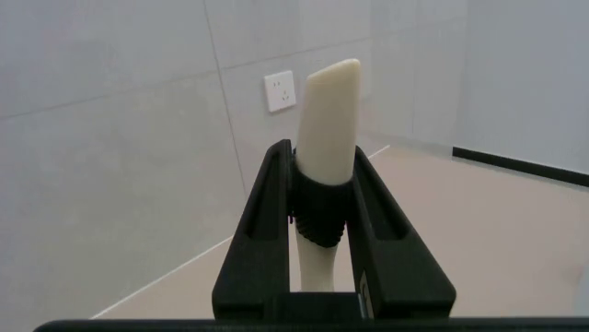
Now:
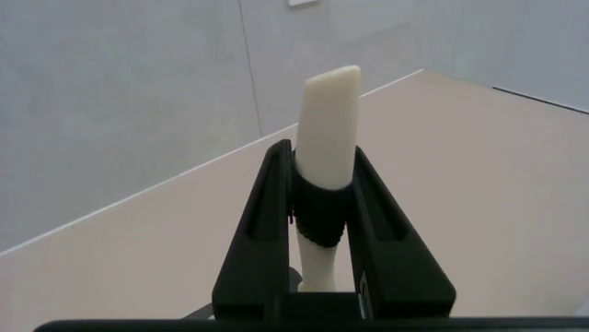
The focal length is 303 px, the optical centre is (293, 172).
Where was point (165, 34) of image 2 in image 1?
[170, 149]
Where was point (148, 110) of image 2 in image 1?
[154, 212]
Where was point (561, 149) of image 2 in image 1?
[511, 213]
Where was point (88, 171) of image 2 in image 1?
[97, 273]
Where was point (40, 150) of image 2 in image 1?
[55, 260]
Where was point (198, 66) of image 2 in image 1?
[197, 171]
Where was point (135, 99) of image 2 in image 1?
[143, 204]
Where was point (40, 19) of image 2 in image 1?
[72, 152]
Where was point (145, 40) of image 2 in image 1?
[154, 156]
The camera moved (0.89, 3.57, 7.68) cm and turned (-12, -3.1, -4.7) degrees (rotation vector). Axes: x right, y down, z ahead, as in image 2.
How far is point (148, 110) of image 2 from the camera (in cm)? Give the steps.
Same point in image 1: (154, 212)
Lens distortion: small
With the camera's turn undone = (154, 212) rotated by (12, 3.1, 4.7) degrees = (173, 138)
Disparity in y = 138 - 110 = 28 px
Pixels from centre = 138 - 172 = -34 px
Depth = (focal length * move down - pixels from centre * move ahead) / disparity = (303 * 3.57 - (-34) * 7.68) / 28 = (1081.71 - (-261.12)) / 28 = 1342.83 / 28 = 48.0 cm
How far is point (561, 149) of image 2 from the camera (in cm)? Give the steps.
Same point in image 1: (511, 213)
Lens distortion: small
With the camera's turn undone = (511, 213) rotated by (12, 3.1, 4.7) degrees = (532, 169)
Disparity in x = 532 - 561 = -29 px
Pixels from centre = 532 - 293 = 239 px
Depth = (focal length * move right - pixels from centre * move ahead) / disparity = (303 * 0.89 - 239 * 7.68) / (-29) = (269.67 - 1835.52) / (-29) = -1565.85 / (-29) = 54.0 cm
